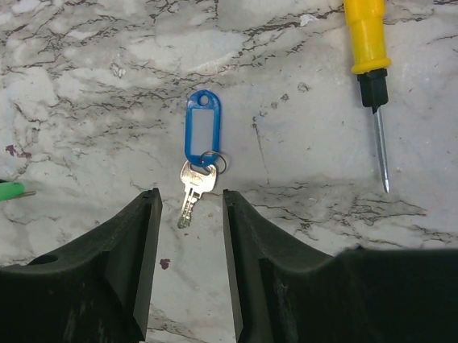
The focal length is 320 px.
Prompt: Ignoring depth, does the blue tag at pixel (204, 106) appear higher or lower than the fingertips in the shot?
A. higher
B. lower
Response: A

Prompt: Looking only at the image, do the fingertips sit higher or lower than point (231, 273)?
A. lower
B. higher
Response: B

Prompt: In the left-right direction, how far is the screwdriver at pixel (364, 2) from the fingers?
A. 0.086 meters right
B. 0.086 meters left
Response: A

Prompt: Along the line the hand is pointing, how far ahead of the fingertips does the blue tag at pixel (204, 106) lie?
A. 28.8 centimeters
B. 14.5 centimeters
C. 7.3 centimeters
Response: C

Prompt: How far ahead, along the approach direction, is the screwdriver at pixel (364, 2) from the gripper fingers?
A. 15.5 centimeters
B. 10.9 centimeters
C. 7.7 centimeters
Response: C

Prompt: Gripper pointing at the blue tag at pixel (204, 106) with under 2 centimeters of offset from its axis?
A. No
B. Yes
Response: B

